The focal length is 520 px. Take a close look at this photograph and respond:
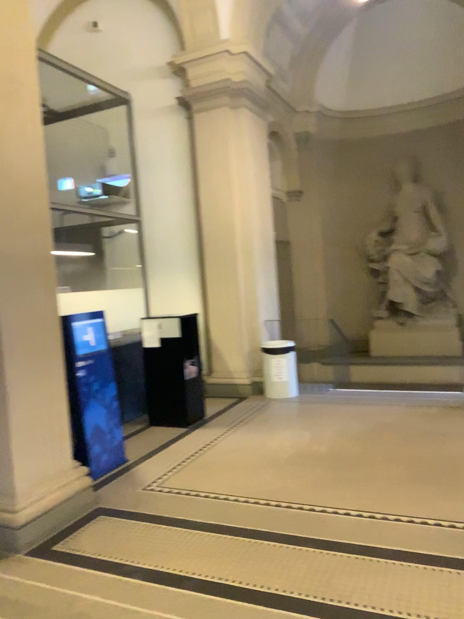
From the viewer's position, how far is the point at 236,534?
3.17 meters

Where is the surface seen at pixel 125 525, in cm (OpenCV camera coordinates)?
(-69, 146, 339)

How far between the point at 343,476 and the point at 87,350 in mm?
2300

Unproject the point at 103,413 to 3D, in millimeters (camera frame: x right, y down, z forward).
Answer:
(-1105, 963, 4488)

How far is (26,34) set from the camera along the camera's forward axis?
3.51 metres

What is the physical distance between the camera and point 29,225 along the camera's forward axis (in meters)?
3.54

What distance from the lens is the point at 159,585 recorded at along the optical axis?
2.69 metres

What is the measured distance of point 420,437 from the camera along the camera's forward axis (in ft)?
15.5

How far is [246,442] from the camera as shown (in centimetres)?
492

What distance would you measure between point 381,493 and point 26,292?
2.83 metres

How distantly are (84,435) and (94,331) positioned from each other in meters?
0.89

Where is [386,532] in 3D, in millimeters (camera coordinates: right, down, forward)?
(932, 1371, 3088)

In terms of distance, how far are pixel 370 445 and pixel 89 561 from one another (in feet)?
8.69

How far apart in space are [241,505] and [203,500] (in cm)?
30

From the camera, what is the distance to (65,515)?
3.56 m

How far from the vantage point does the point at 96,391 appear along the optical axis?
4.44 m

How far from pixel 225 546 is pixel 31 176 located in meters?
2.68

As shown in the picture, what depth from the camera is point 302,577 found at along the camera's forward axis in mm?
2662
